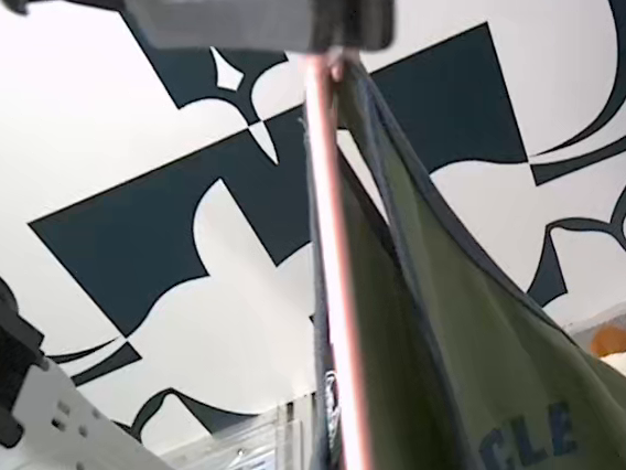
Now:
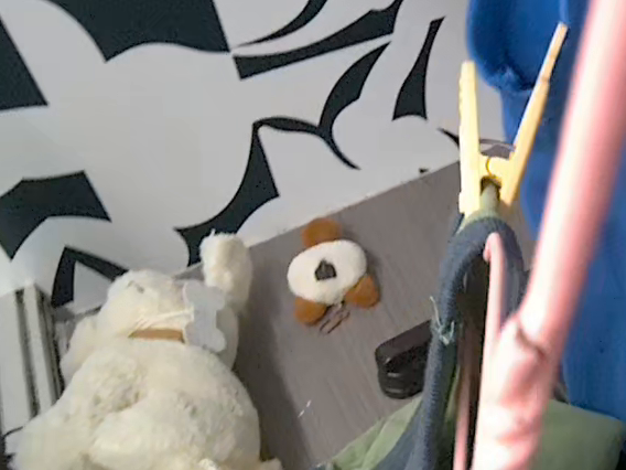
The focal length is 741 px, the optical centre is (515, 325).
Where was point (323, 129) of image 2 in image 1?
[614, 226]
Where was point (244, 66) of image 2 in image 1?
[540, 173]
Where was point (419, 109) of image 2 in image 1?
out of view
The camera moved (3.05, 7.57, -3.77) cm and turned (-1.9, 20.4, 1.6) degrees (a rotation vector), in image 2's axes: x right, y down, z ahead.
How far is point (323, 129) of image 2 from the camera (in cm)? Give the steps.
Same point in image 1: (614, 226)
Lens distortion: small, but non-square pixels can throw off triangulation
Estimated depth ~ 80.2 cm
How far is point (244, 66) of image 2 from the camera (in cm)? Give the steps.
Same point in image 1: (540, 173)
Lens distortion: small, but non-square pixels can throw off triangulation
Estimated depth ~ 72.1 cm
